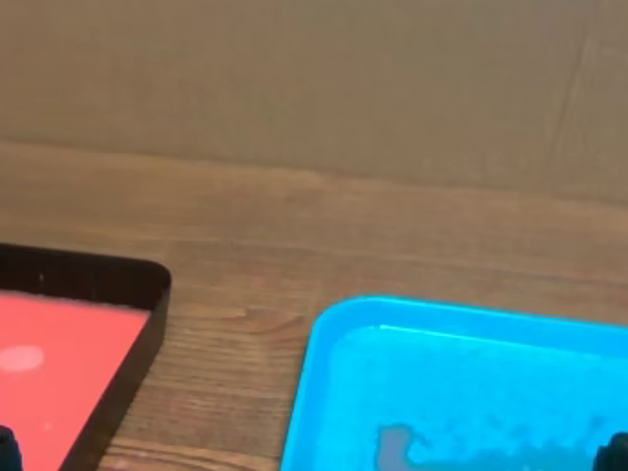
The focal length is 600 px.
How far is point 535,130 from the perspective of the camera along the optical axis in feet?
1.911

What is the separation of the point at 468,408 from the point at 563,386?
65 millimetres

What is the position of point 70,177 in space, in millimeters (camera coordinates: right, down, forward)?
(-237, -56, 575)

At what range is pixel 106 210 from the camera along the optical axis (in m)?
0.518

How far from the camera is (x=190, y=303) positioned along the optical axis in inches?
16.00

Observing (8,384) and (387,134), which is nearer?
(8,384)

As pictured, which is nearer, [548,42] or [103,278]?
[103,278]

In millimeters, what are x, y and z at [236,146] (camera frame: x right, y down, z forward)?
(-82, -93, 630)

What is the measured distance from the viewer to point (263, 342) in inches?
14.79

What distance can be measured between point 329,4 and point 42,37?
11.58 inches

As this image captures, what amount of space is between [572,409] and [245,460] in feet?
0.612

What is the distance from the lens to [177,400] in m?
0.327

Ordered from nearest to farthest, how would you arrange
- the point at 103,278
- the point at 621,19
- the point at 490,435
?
the point at 490,435 → the point at 103,278 → the point at 621,19

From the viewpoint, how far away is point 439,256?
48.4cm

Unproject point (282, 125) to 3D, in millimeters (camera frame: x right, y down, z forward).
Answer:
(-33, -113, 612)

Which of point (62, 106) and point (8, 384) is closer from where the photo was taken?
point (8, 384)

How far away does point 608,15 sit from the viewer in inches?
20.83

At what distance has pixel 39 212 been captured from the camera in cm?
50.8

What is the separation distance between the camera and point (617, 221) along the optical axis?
1.828 feet

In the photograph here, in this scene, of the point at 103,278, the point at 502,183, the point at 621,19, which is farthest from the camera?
the point at 502,183

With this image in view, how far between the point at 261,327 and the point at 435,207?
0.805 ft

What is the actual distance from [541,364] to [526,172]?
284 mm

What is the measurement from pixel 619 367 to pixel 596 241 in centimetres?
17.6
